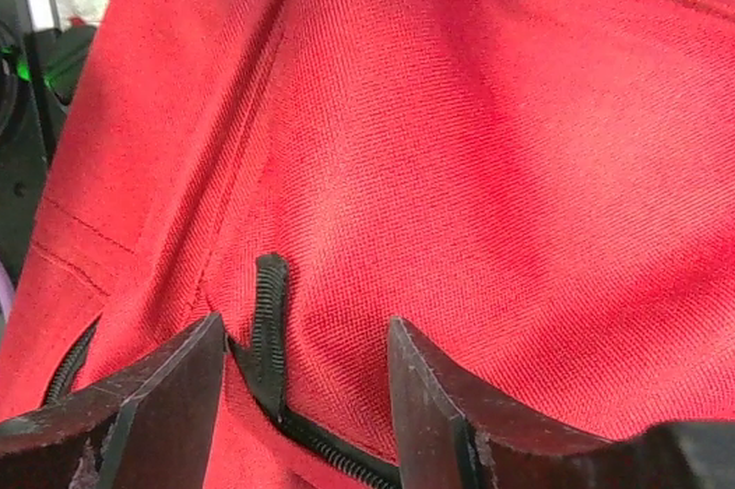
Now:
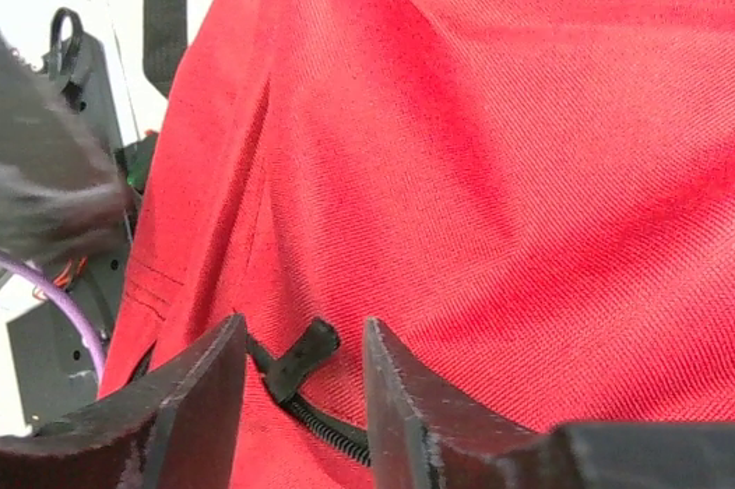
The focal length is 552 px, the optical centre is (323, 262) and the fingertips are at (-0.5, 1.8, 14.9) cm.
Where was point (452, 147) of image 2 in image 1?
[482, 145]
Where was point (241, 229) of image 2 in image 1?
[216, 193]
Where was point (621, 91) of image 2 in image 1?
[658, 123]
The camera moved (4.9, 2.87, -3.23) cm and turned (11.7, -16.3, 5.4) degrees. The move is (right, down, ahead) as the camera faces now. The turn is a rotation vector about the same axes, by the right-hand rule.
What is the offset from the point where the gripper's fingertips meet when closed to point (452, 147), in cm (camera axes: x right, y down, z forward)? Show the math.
In image 1: (482, 145)
Lens distortion: small
Corrected for the turn = (482, 145) rotated by (-11.7, 16.3, -5.4) degrees = (657, 229)
Shift in x = 657 - 452 = 205 px
Pixels from centre = 657 - 323 = 334 px
Depth = (focal length · move right - pixels from centre · move ahead) / shift = (552 · 4.9 - 334 · (-3.23)) / 205 = (2704.8 - (-1078.82)) / 205 = 3783.62 / 205 = 18.5 cm
Right of the camera = (x - centre x) · depth / focal length = (452 - 323) · 18.5 / 552 = 4.3 cm
Down from the camera = (y - centre y) · depth / focal length = (147 - 262) · 18.5 / 552 = -3.9 cm
From the fingertips = (right, down, depth) - fingertips = (4.3, -3.9, 18.5) - (-0.5, 1.8, 14.9) = (4.8, -5.7, 3.6) cm
If I closed now, would that point be between the fingertips? no
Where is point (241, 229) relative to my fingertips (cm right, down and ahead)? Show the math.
In image 1: (216, 193)
Lens distortion: small
Corrected for the turn = (216, 193) rotated by (-11.7, 16.3, -5.4) degrees = (374, 310)
Shift in x = 374 - 241 = 133 px
Pixels from centre = 374 - 323 = 51 px
Depth = (focal length · move right - pixels from centre · move ahead) / shift = (552 · 4.9 - 51 · (-3.23)) / 133 = (2704.8 - (-164.73)) / 133 = 2869.53 / 133 = 21.6 cm
Right of the camera = (x - centre x) · depth / focal length = (241 - 323) · 21.6 / 552 = -3.2 cm
Down from the camera = (y - centre y) · depth / focal length = (229 - 262) · 21.6 / 552 = -1.3 cm
From the fingertips = (right, down, depth) - fingertips = (-3.2, -1.3, 21.6) - (-0.5, 1.8, 14.9) = (-2.7, -3.1, 6.7) cm
If I closed now, would that point be between the fingertips? no
